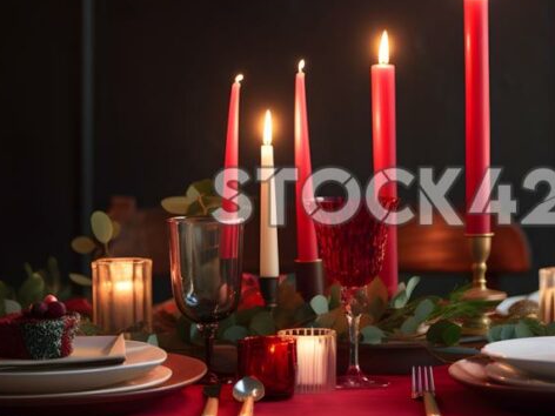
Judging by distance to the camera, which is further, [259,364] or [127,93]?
[127,93]

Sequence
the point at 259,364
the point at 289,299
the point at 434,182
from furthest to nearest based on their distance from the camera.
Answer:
the point at 434,182 → the point at 289,299 → the point at 259,364

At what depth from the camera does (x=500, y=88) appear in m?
3.70

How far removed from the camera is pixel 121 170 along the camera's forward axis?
3744mm

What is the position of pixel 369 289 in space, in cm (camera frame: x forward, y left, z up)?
(145, -11, -10)

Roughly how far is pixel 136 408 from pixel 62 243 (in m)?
2.67

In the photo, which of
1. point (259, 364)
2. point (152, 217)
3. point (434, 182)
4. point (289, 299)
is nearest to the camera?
point (259, 364)

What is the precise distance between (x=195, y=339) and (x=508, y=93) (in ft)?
8.08

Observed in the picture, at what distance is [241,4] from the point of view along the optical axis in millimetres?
3709

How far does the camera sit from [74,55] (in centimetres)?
373

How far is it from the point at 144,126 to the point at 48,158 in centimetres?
30

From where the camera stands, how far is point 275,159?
363cm

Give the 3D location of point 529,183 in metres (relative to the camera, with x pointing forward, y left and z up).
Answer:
(3.71, -0.77, 0.07)

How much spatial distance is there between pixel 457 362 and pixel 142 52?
2.62 m

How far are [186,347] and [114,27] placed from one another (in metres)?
2.44

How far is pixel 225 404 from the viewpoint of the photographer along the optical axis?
3.93 feet

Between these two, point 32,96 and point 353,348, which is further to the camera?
point 32,96

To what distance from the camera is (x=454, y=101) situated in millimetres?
3684

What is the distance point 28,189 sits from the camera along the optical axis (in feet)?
12.4

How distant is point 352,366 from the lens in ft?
4.32

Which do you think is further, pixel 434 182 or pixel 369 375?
pixel 434 182

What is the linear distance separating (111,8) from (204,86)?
14.3 inches

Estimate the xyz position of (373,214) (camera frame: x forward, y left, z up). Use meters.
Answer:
(1.30, -0.10, -0.01)
